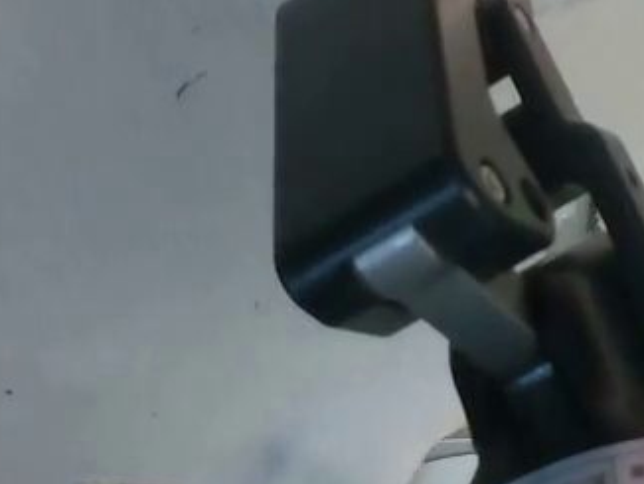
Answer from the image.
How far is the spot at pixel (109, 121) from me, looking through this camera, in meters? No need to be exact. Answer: Depth: 0.44 meters.
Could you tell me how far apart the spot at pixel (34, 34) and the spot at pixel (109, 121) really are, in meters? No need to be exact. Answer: roughly 0.04 meters
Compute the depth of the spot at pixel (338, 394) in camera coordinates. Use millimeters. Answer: Its depth is about 558 millimeters.
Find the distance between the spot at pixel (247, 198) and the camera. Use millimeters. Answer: Maybe 466 millimeters.
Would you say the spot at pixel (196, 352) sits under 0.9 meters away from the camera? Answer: Yes
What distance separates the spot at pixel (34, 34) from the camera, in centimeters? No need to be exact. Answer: It's roughly 41 centimeters from the lens.
